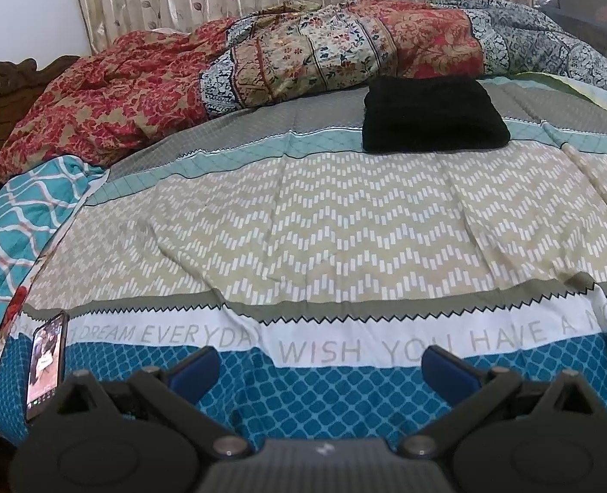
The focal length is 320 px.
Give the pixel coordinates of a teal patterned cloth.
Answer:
(19, 219)

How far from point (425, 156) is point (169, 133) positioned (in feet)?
1.896

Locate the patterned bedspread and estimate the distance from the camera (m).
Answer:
(317,219), 0.364 m

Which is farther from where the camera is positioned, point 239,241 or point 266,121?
point 266,121

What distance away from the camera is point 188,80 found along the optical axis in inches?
26.79

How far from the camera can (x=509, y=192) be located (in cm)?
33.1

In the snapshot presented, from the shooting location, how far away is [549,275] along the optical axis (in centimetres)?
23.4

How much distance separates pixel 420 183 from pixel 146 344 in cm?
35.9

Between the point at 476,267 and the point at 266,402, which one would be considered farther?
the point at 476,267

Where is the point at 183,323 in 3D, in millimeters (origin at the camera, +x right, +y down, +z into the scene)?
(-114, 71, 285)

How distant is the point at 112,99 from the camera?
2.379 ft

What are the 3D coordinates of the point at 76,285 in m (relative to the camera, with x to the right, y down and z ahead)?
(-0.335, 0.048, 0.386)

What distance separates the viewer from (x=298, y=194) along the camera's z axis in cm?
40.8

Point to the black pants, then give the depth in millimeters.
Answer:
(434, 116), 409 millimeters

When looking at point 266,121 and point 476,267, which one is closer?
point 476,267

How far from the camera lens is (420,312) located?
251 millimetres

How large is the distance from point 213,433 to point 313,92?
0.724 metres

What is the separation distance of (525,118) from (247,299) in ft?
1.853

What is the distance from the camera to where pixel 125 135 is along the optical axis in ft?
2.243

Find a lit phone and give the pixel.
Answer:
[47, 364]

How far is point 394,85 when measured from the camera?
48.7 cm
